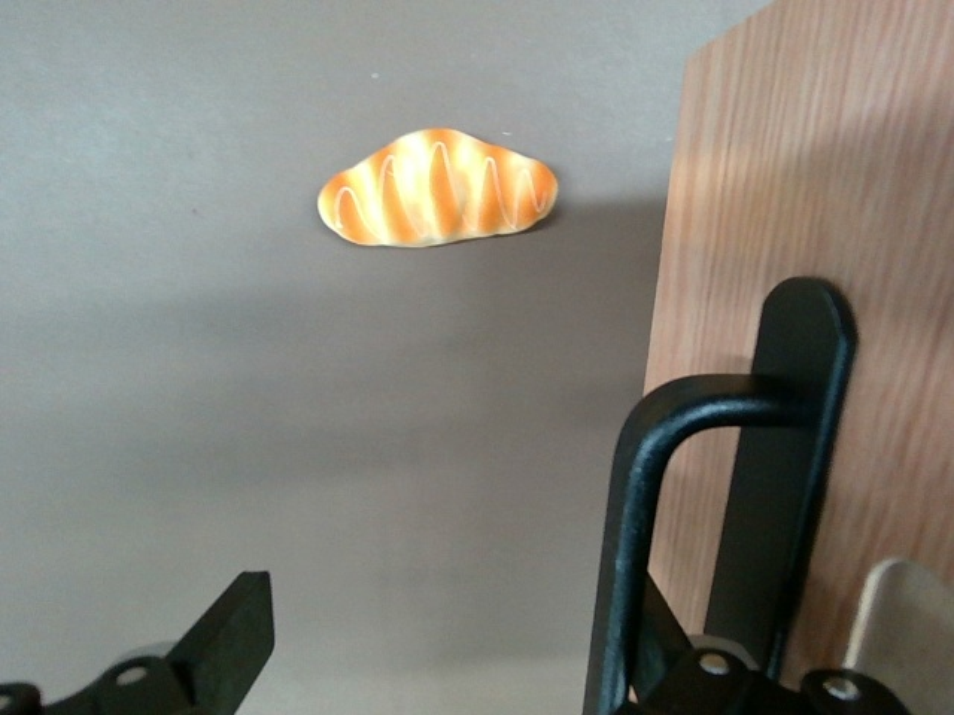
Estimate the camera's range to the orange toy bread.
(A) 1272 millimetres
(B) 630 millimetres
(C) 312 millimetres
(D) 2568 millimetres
C
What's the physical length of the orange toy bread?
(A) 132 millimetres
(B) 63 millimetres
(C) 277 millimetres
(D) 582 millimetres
A
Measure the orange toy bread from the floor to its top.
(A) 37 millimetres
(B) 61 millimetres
A
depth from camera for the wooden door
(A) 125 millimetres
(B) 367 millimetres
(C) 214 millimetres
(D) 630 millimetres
A
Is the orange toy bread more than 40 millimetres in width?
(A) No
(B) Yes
B
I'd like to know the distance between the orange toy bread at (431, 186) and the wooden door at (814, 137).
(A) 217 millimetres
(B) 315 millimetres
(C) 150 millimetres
A
